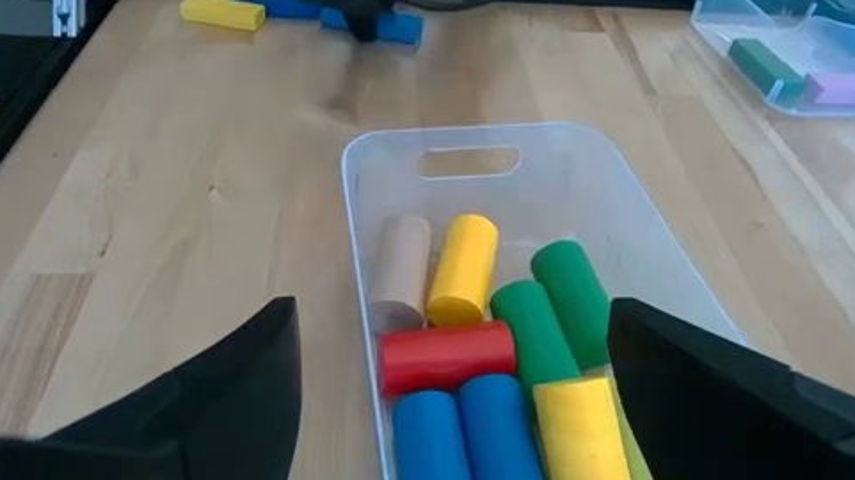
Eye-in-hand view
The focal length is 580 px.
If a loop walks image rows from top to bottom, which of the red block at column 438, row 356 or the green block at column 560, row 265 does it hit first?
The green block.
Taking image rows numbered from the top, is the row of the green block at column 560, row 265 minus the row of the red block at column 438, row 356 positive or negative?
Negative.
